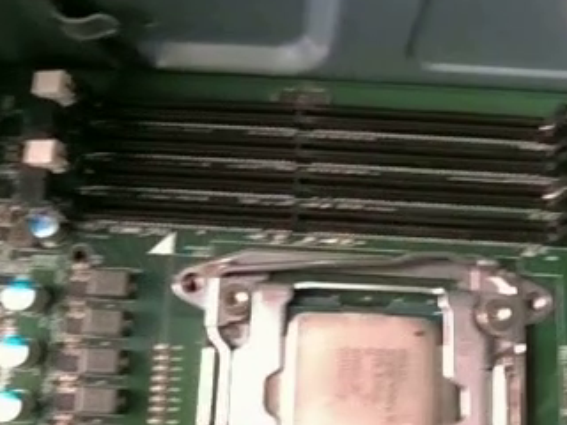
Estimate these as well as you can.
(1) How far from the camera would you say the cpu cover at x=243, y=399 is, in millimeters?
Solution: Close to 178 millimeters.
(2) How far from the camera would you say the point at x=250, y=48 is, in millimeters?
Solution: Close to 205 millimeters.
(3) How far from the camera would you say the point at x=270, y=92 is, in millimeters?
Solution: Close to 207 millimeters.
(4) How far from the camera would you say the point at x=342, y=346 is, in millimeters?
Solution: Close to 180 millimeters.
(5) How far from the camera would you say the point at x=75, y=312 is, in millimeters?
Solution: Close to 189 millimeters.
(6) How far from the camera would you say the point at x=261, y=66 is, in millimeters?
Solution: Close to 209 millimeters.
